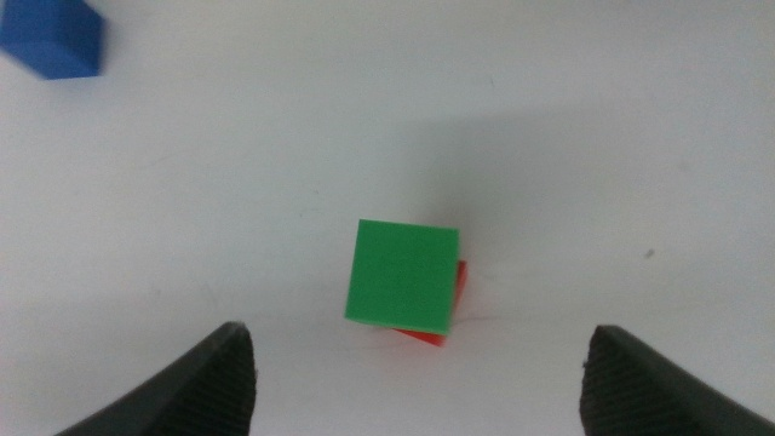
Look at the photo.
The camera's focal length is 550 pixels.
Width of the green cube at (405, 262) please. roughly 2.0 in
